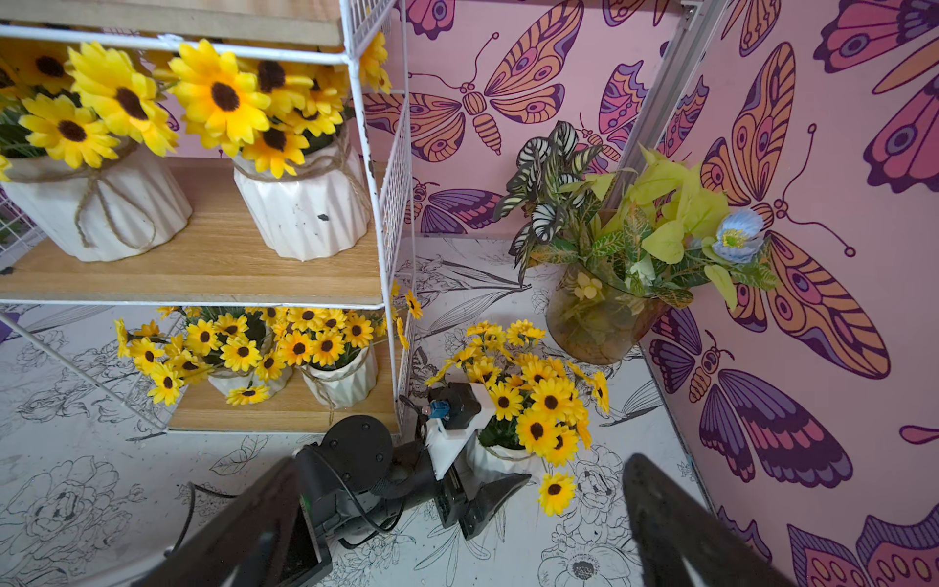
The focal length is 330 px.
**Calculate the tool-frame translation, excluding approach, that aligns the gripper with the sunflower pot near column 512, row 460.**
Move 5.2 cm to the right and 22.0 cm down.

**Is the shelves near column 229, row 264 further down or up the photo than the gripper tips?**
The shelves near column 229, row 264 is further up in the photo.

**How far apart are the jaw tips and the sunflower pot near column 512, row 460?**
Looks like 28.5 cm.

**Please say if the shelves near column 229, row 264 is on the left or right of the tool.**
Left for the shelves near column 229, row 264.

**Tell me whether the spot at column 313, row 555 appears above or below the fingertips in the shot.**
The spot at column 313, row 555 appears below the fingertips in the shot.

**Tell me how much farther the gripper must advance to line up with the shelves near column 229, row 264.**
It's 17.8 cm.

